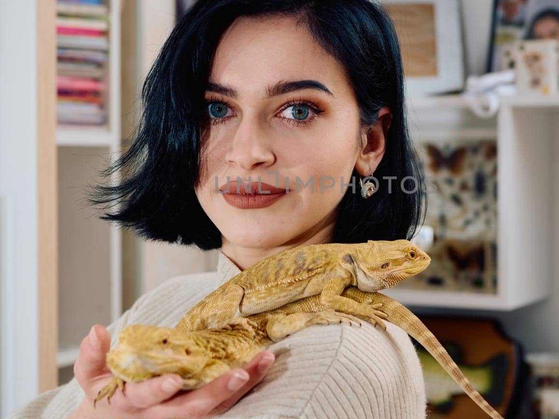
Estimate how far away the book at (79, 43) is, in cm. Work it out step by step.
Endpoints: (56, 40), (108, 43)
Real size: about 11.8 cm
Apparent size = sqrt((108 - 56)^2 + (43 - 40)^2) = 52 px
Focal length: about 820 px
Distance from the camera = focal length * real size / apparent size = 820 * 11.8 / 52 = 186.1 cm
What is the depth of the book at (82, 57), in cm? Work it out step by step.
Endpoints: (57, 53), (107, 58)
Real size: about 11.6 cm
Apparent size = sqrt((107 - 57)^2 + (58 - 53)^2) = 50 px
Distance from the camera = focal length * real size / apparent size = 820 * 11.6 / 50 = 190.2 cm
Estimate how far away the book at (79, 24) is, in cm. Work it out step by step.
Endpoints: (56, 22), (108, 24)
Real size: about 11.6 cm
Apparent size = sqrt((108 - 56)^2 + (24 - 22)^2) = 52 px
Distance from the camera = focal length * real size / apparent size = 820 * 11.6 / 52 = 182.9 cm
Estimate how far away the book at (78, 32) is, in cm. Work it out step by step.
Endpoints: (56, 30), (106, 33)
Real size: about 11.2 cm
Apparent size = sqrt((106 - 56)^2 + (33 - 30)^2) = 50 px
Distance from the camera = focal length * real size / apparent size = 820 * 11.2 / 50 = 183.7 cm
